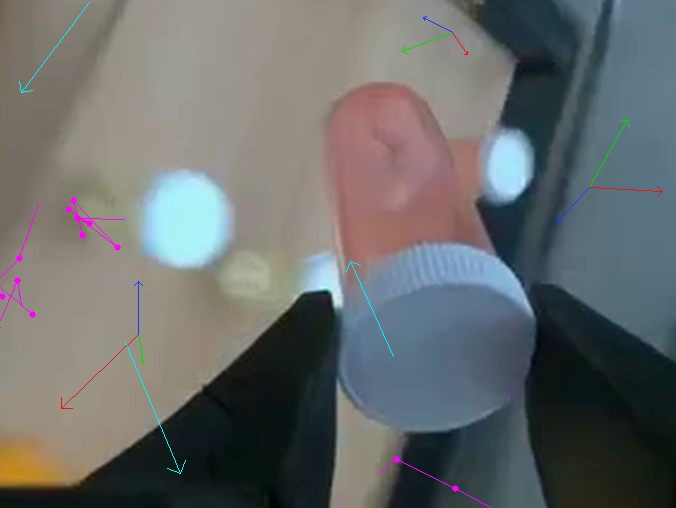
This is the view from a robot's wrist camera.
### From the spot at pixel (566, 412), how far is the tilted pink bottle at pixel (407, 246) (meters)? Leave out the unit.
0.031

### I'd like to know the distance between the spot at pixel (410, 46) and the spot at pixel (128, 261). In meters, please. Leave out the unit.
0.164

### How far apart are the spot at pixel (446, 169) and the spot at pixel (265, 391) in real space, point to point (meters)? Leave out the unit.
0.062

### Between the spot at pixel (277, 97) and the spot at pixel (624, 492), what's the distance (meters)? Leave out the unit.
0.251

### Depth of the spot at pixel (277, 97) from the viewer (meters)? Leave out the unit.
0.305

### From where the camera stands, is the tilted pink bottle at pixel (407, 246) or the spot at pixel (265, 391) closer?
spot at pixel (265, 391)

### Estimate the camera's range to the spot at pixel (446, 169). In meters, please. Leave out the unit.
0.125

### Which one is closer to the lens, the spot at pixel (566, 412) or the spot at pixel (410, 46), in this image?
spot at pixel (566, 412)

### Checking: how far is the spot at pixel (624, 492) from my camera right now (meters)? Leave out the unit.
0.074

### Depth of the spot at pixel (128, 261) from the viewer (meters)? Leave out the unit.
0.270

